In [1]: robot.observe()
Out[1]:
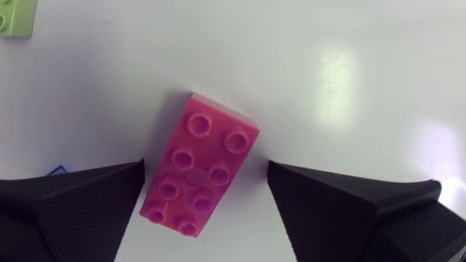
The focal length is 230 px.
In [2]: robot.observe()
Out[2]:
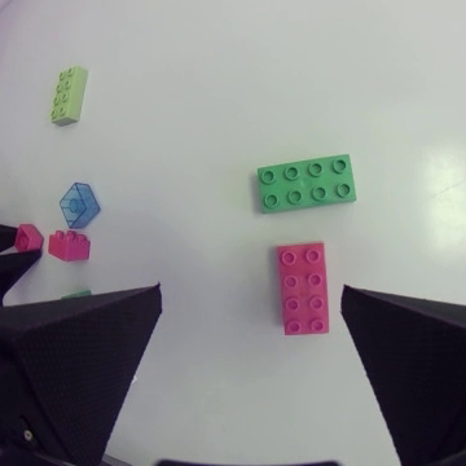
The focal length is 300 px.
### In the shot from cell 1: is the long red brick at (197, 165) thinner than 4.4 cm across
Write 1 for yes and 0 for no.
1

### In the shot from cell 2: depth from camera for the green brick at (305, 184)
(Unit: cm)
19.1 cm

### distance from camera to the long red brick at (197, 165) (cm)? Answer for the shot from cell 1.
10.1 cm

